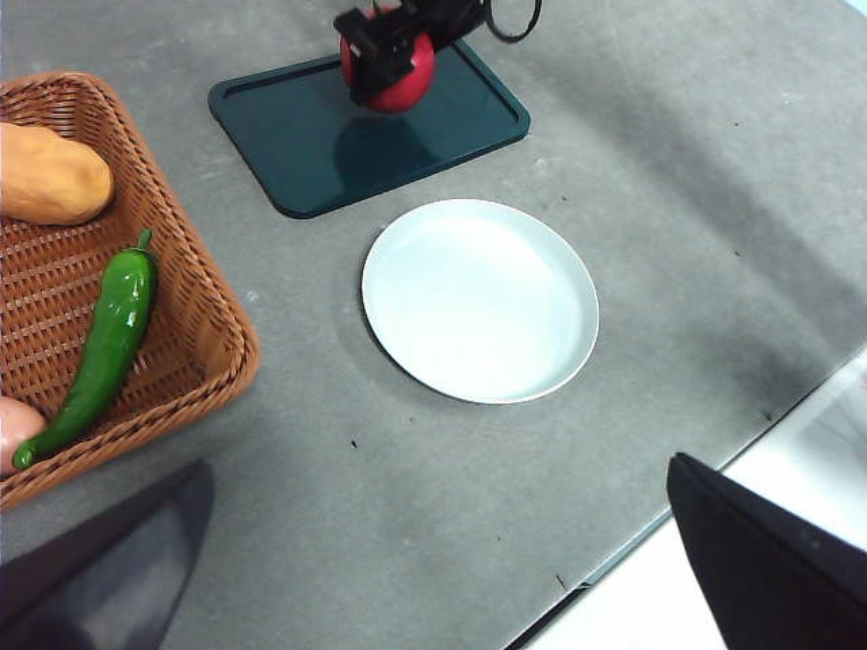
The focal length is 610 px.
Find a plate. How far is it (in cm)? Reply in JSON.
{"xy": [480, 298], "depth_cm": 48.8}
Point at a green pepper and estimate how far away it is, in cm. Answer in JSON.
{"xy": [122, 312], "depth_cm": 38.7}
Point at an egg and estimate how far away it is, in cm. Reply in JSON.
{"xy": [22, 420], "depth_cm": 34.0}
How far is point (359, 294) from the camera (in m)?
0.47
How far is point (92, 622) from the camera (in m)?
0.09
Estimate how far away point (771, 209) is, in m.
0.61
